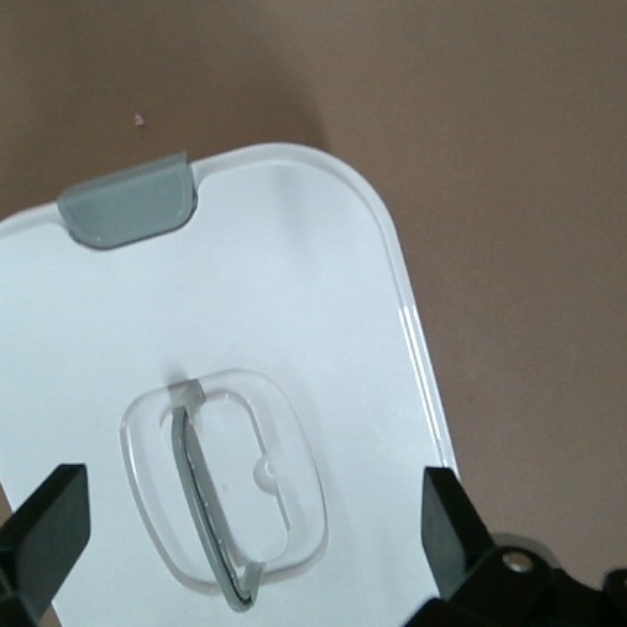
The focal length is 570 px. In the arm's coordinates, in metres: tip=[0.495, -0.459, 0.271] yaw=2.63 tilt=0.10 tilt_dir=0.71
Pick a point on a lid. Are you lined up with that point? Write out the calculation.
Lid: pixel (230, 363)
Spot straight below the gripper: (278, 363)
Gap right in the picture ≈ -0.024 m
Gap up in the picture ≈ 0.000 m
Picture right, in the arm's axes = (cos(yaw), sin(yaw)) = (cos(2.63), sin(2.63)) = (-0.872, 0.490)
Picture up, in the arm's axes = (-sin(yaw), cos(yaw)) = (-0.490, -0.872)
Move = gap right × picture right + gap up × picture up = -0.024 × (-0.872, 0.490) + 0.000 × (-0.490, -0.872) = (0.021, -0.012) m
Target = tip + move = (0.495, -0.459) + (0.021, -0.012) = (0.516, -0.471) m
Length of the move = √(0.021² + (-0.012)²) = 0.024 m
Lined up (within 0.02 m)? 0.024 ≥ 0.02, so no
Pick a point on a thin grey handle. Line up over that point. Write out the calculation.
Thin grey handle: pixel (238, 591)
Spot straight below the gripper: (278, 363)
Gap right in the picture ≈ -0.021 m
Gap up in the picture ≈ -0.110 m
Picture right, in the arm's axes = (cos(yaw), sin(yaw)) = (cos(2.63), sin(2.63)) = (-0.872, 0.490)
Picture up, in the arm's axes = (-sin(yaw), cos(yaw)) = (-0.490, -0.872)
Move = gap right × picture right + gap up × picture up = -0.021 × (-0.872, 0.490) + (-0.110) × (-0.490, -0.872) = (0.072, 0.086) m
Target = tip + move = (0.495, -0.459) + (0.072, 0.086) = (0.567, -0.373) m
Length of the move = √(0.072² + 0.086²) = 0.112 m
Lined up before the move (within 0.02 m)? 0.112 ≥ 0.02, so no
